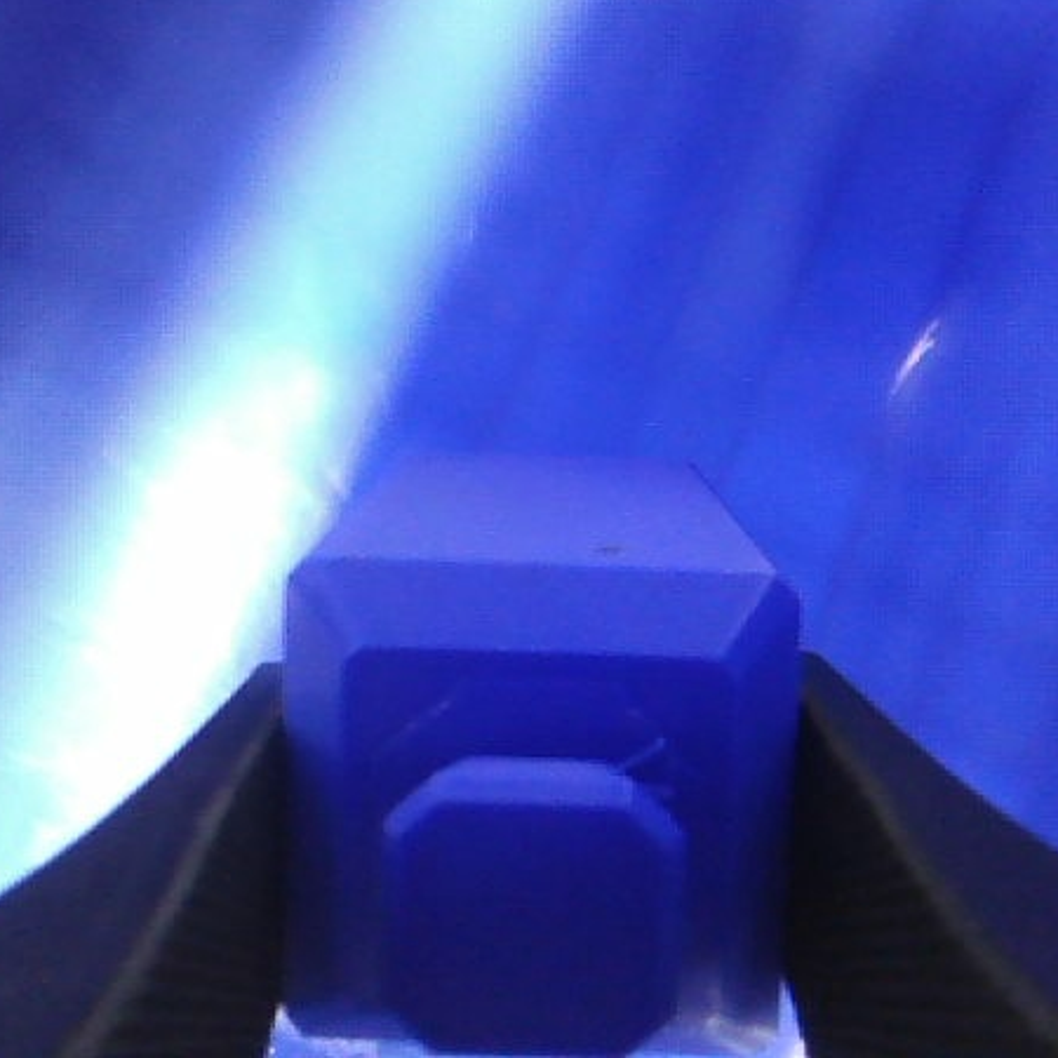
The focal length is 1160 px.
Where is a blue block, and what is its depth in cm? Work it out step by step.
Position in the image: (544, 647)
Edge pixels: (292, 755), (788, 755)
Size in the image = 788 − 292 = 496 px
Actual size ≈ 4.3 cm
Depth = focal length × actual size ÷ size in the image = 1160 × 4.3 ÷ 496 = 10.1 cm
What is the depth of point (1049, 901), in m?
0.075
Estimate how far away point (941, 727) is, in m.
0.278
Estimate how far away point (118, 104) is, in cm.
33.2
